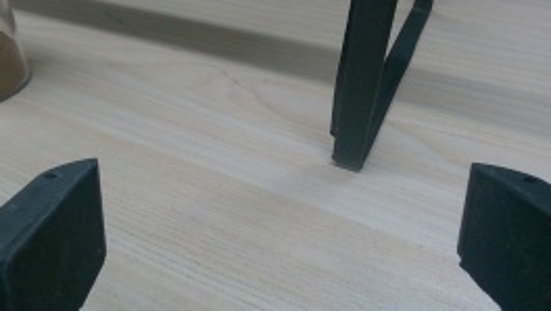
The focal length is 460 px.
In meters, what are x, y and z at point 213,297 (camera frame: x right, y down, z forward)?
(-0.026, 0.059, 0.187)

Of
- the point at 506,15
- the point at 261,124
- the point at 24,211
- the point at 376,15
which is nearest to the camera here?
the point at 24,211

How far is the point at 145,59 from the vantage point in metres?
0.345

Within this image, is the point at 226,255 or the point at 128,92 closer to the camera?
the point at 226,255

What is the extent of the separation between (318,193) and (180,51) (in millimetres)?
185

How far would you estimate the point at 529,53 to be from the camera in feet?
1.240

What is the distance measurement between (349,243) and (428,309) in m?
0.043

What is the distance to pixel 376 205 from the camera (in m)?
0.235

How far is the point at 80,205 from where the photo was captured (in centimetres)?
8.1

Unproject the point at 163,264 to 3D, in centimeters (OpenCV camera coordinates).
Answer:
(-5.0, 4.8, 19.8)

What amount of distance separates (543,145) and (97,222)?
0.901 ft

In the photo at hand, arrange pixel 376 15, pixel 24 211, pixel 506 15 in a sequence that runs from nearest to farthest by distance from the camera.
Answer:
pixel 24 211 → pixel 376 15 → pixel 506 15

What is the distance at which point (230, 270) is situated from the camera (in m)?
0.198

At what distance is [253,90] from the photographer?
0.315 meters

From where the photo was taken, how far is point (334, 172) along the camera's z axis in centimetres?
25.3

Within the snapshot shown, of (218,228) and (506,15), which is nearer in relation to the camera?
(218,228)

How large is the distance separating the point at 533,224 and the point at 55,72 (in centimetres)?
32.7

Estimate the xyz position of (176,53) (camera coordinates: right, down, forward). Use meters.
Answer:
(-0.079, -0.081, 0.355)

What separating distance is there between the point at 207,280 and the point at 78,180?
0.123 m

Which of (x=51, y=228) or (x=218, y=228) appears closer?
(x=51, y=228)

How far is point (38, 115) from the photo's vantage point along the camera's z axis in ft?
0.922

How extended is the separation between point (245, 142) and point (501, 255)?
0.189 metres

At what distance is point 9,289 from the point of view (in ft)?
0.192
